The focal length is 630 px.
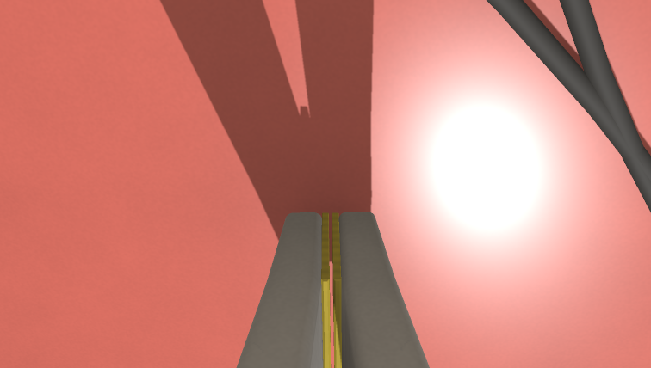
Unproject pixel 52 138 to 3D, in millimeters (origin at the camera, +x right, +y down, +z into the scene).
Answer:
(-55, -9, 127)

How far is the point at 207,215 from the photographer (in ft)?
0.443

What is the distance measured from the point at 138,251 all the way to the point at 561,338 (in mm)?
100

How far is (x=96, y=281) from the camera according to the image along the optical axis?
0.491 feet

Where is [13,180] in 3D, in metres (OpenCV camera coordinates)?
(-0.066, -0.001, 0.134)

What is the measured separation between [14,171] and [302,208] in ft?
0.199

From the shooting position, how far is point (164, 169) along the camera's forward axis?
0.129 meters

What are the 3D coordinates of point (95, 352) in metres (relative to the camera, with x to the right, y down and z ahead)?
(-0.060, 0.044, 0.165)

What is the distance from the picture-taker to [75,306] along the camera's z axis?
0.509 ft

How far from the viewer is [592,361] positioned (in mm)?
151

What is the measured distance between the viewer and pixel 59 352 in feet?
0.544

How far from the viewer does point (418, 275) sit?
140 millimetres

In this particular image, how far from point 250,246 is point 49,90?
5.1 cm

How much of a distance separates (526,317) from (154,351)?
93mm

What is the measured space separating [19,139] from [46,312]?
0.051 metres

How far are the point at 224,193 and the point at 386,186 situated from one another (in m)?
0.034

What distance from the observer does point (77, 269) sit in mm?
148

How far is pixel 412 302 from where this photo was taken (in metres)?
0.145
